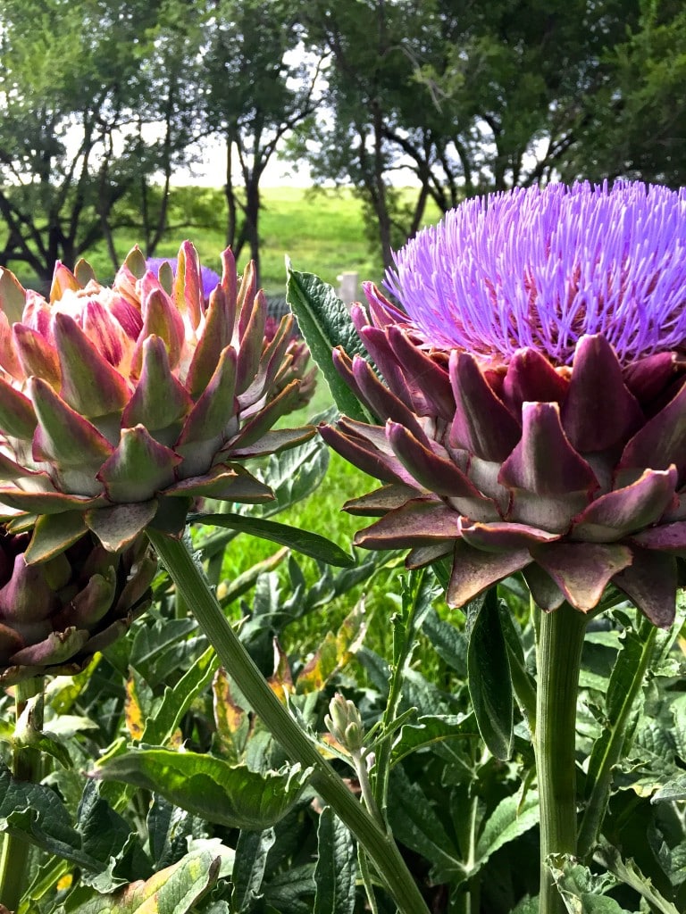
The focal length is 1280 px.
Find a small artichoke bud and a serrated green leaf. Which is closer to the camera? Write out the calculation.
Small artichoke bud: at (345, 723), depth ≈ 55.5 cm
Serrated green leaf: at (210, 785), depth ≈ 49.4 cm
Comparison: 49.4 < 55.5
Closer to the camera: serrated green leaf
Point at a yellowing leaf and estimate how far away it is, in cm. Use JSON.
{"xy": [228, 719], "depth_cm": 66.1}
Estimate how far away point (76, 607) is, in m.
0.540
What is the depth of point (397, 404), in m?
0.518
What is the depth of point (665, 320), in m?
0.509
